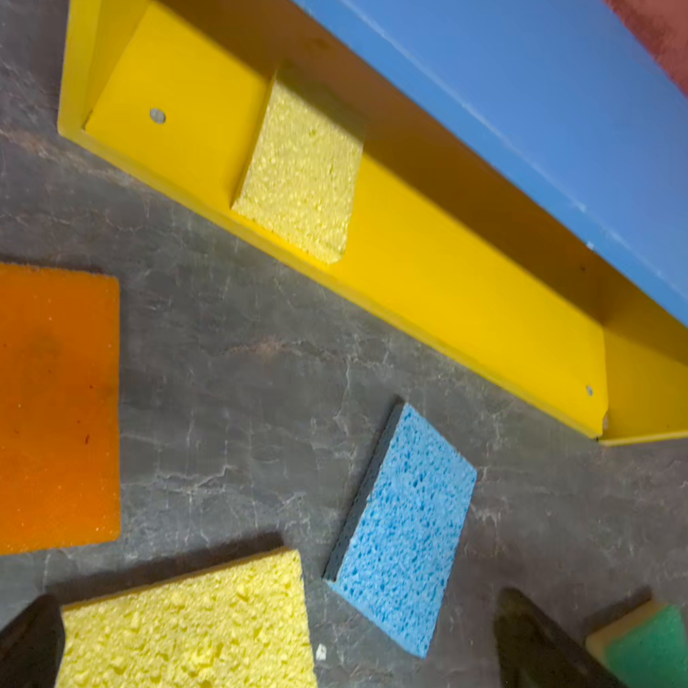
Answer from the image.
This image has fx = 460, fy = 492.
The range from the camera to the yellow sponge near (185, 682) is 20.2 cm.
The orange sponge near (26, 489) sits 18.6 cm from the camera.
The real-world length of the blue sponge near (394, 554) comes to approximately 12.0 cm.
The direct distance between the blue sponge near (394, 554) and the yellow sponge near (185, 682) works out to 13.5 cm.
